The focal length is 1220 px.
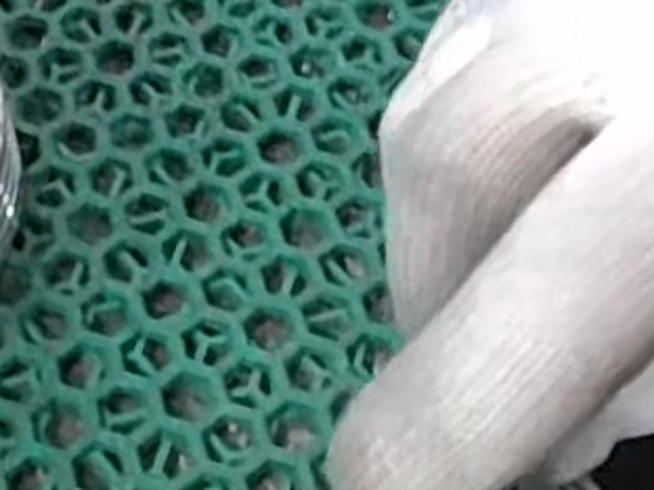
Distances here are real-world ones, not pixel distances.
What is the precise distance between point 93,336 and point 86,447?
2.2 cm

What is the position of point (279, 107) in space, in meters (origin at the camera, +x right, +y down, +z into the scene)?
(-0.010, -0.030, 0.264)

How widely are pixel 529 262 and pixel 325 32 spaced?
143 mm

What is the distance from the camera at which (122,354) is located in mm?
234

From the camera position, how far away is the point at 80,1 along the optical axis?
274mm

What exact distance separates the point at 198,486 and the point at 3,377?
44mm

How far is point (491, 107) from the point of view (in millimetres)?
158

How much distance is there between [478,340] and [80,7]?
16.4 cm

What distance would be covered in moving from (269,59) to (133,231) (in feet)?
0.170

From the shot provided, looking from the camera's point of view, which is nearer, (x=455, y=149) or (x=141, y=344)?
(x=455, y=149)

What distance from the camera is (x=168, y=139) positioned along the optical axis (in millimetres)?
259

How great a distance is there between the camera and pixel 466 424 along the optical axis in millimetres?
143

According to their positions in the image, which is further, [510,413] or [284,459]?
[284,459]

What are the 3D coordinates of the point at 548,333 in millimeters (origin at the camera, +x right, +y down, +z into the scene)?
(25, 10, 140)

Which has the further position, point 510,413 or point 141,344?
point 141,344

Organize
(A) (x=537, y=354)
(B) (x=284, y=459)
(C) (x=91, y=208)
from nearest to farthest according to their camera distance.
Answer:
(A) (x=537, y=354), (B) (x=284, y=459), (C) (x=91, y=208)

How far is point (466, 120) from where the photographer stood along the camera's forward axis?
159 millimetres

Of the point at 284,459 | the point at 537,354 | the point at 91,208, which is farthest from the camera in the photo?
the point at 91,208

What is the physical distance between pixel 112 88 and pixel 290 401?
0.083 m

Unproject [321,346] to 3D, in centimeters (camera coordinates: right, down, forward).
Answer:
(-0.1, 2.0, 23.7)

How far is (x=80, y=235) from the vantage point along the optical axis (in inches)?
9.77

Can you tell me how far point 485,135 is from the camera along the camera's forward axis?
0.513ft

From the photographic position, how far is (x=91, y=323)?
242 millimetres
